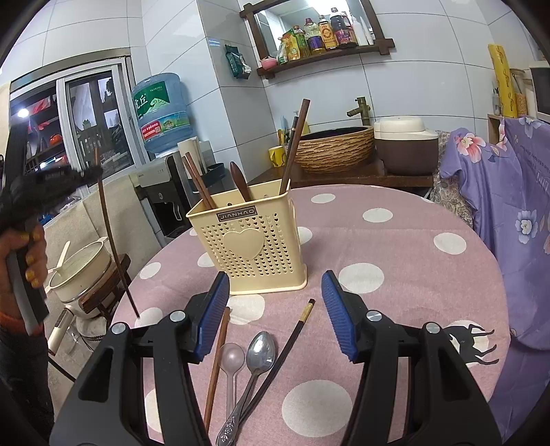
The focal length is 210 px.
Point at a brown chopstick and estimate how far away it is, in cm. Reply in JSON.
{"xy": [300, 119], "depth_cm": 20.6}
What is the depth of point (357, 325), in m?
0.073
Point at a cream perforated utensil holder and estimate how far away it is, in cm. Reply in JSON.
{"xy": [251, 240], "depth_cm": 27.5}
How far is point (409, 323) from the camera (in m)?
0.198
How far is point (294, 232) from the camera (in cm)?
27.4
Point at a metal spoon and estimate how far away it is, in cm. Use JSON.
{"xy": [262, 352], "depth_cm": 21.3}
